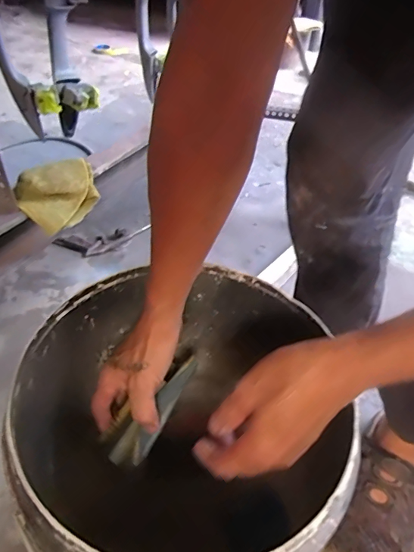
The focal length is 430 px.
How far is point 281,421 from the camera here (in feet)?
1.03

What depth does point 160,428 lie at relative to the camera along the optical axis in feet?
1.55

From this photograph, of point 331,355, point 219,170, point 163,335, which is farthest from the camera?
point 163,335

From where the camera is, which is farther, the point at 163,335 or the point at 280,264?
the point at 280,264

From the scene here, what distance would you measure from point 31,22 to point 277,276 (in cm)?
204.3

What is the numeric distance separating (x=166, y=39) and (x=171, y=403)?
0.72m

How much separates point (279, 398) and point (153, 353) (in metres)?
0.17

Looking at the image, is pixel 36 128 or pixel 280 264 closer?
pixel 36 128

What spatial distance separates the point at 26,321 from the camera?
91.4cm

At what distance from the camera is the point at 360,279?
66.5 centimetres

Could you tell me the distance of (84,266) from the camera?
1.06m

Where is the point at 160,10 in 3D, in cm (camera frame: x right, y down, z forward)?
(-9.1, -52.3, 80.6)

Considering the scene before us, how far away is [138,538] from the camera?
487 millimetres

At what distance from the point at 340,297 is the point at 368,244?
0.360 feet

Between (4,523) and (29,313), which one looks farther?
(29,313)

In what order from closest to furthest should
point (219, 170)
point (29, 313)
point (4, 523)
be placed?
point (219, 170) < point (4, 523) < point (29, 313)

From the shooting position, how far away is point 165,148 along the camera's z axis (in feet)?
1.13

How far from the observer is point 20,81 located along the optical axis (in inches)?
23.71

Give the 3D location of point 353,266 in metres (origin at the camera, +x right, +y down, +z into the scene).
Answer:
(0.224, -0.016, 0.648)

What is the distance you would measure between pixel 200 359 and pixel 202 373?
2.5 centimetres

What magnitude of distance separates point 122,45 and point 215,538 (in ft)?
7.37

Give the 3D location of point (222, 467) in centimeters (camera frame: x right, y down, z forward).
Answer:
(1.2, 15.1, 34.9)

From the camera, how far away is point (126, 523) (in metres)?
0.50
